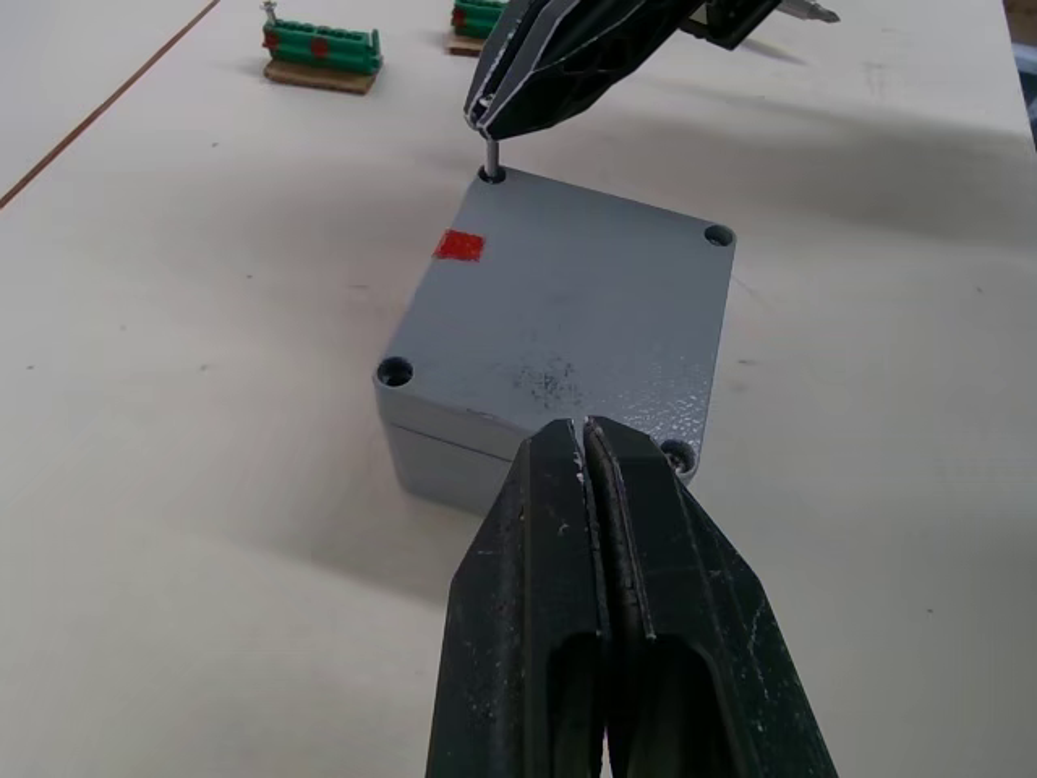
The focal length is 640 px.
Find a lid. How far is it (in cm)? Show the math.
Location: (566, 316)
Edge pixels: (419, 289), (713, 368)
Size in pixels = √((713 − 419)² + (368 − 289)²) = 304 px
Real size ≈ 6.9 cm
Distance = focal length × real size / size in pixels = 640 × 6.9 / 304 = 14.5 cm
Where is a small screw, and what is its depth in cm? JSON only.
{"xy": [490, 158], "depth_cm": 16.7}
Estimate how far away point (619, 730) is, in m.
0.06
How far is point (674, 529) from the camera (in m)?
0.07
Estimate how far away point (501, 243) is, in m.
0.16
